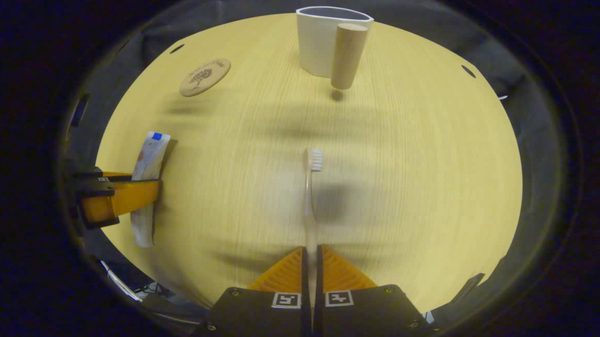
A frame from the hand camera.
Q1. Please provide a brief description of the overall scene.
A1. A wide-angle camera looks over a pale wooden surface holding a white cup with a wooden cylindrical part, a round wooden disc and a toothbrush. At the left, an orange and black gripper holds a slim, pale tube or packet. The orange fingers of another gripper appear at the bottom of the view, by the end of the toothbrush handle.

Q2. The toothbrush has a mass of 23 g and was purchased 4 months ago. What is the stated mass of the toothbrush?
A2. 23 g

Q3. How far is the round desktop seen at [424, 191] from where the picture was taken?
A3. 14.1 cm

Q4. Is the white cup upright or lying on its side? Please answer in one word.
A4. Upright

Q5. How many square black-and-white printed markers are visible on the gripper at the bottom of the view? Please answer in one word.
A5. Two

